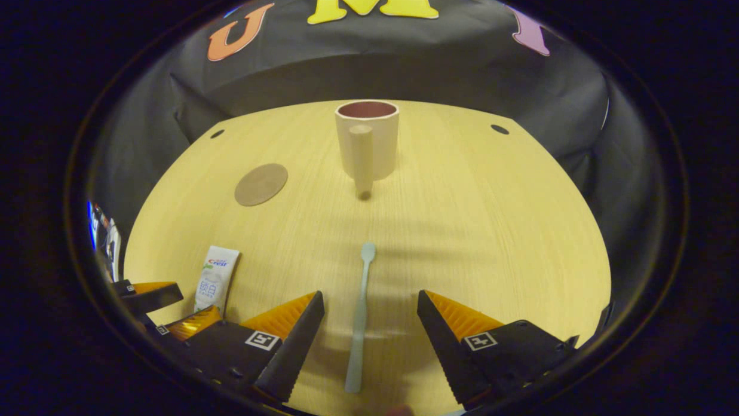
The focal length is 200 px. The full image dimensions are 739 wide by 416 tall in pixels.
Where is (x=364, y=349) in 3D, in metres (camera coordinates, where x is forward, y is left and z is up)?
(0.129, 0.004, -0.138)

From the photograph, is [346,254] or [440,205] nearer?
[346,254]

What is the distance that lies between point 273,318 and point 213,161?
18.05 inches

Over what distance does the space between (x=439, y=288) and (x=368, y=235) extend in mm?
97

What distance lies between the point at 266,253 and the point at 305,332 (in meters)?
0.132

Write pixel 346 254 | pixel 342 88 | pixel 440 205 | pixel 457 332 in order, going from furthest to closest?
1. pixel 342 88
2. pixel 440 205
3. pixel 346 254
4. pixel 457 332

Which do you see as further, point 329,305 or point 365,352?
point 329,305

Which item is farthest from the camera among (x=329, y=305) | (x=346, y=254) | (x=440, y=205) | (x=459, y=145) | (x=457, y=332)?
(x=459, y=145)

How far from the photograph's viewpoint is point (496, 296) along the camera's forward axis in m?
0.152

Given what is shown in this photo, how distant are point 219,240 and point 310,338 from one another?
0.674ft

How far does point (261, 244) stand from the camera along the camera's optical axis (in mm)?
203

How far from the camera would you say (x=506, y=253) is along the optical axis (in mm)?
183

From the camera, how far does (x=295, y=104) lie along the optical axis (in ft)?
1.779

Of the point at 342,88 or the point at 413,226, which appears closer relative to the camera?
the point at 413,226

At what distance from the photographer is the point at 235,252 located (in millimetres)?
187

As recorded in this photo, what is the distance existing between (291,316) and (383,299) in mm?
90

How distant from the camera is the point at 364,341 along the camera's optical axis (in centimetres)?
13.4

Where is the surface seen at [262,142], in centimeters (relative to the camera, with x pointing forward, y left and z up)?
(37.2, 23.6, 17.1)

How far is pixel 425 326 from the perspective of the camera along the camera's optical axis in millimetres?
113

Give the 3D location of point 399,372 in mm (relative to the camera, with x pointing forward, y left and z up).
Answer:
(110, -26, -161)

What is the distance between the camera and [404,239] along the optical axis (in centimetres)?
20.3

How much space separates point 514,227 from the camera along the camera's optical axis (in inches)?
8.12

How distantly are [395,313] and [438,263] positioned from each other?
2.79 inches
